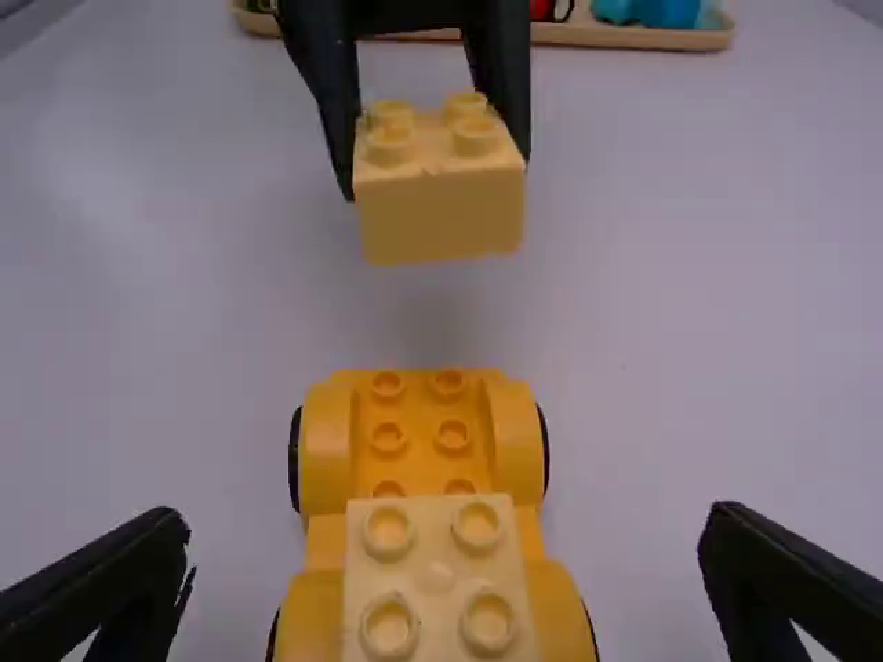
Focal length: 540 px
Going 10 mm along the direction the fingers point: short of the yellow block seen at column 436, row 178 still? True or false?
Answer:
True.
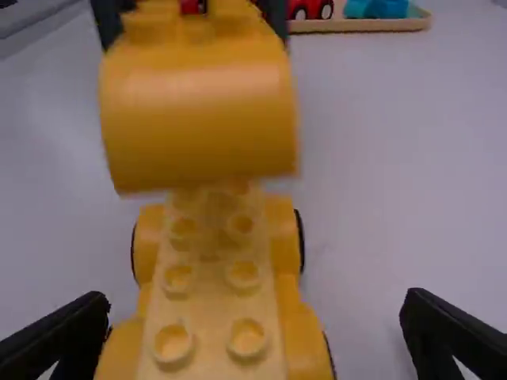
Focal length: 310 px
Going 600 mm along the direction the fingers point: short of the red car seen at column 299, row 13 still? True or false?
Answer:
False.
